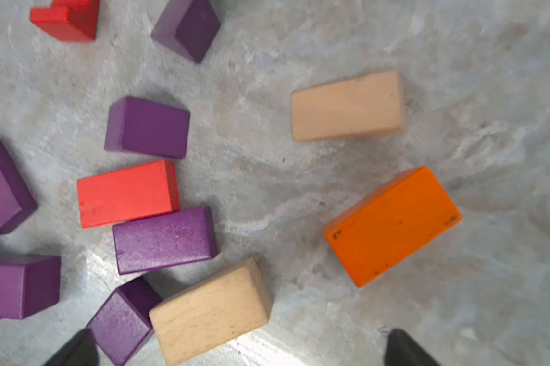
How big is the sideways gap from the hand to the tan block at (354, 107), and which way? 6.0 cm to the right
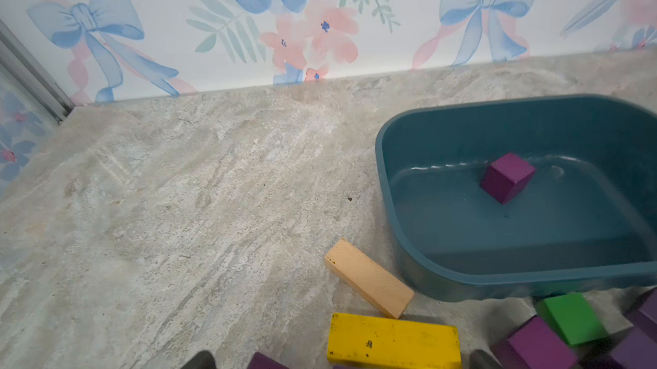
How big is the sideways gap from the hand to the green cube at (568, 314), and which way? 15.7 cm to the right
